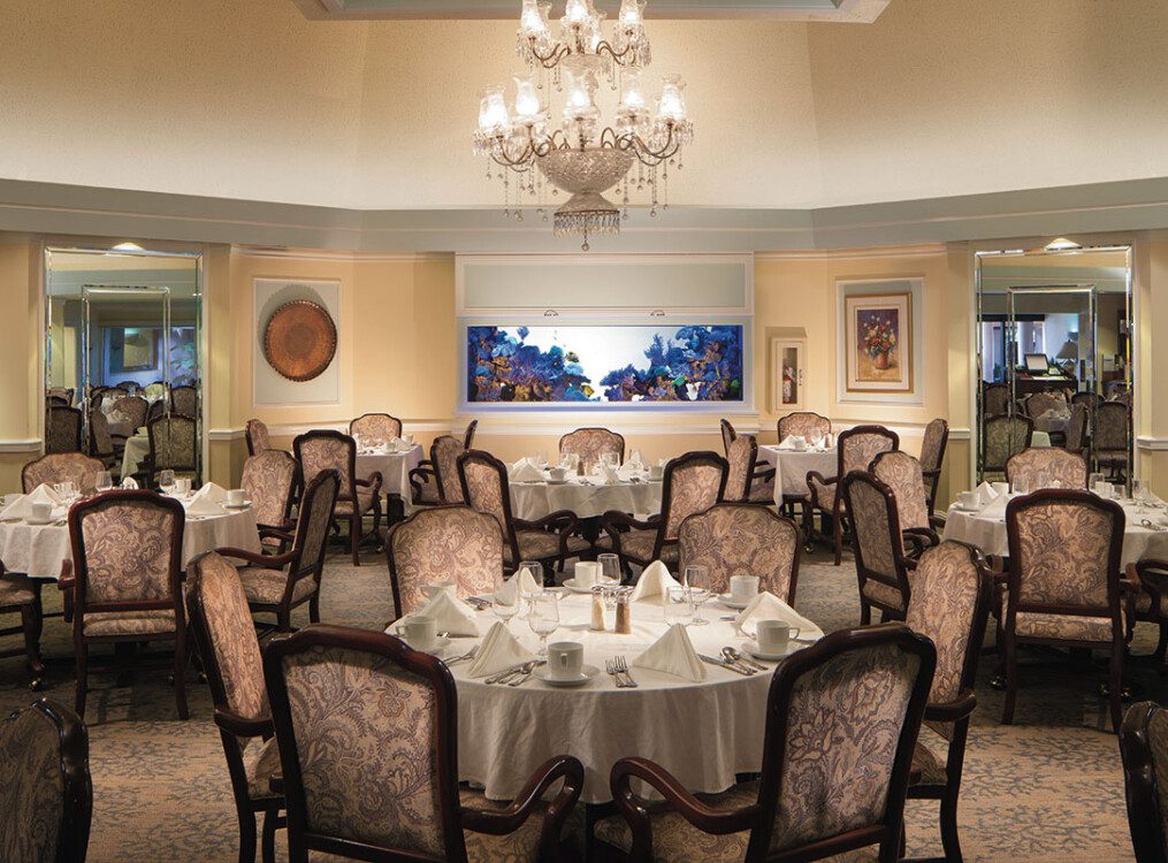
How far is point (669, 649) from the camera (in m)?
3.14
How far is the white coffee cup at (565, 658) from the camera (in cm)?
303.1
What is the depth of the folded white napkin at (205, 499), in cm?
633.8
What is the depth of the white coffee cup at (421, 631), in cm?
334.0
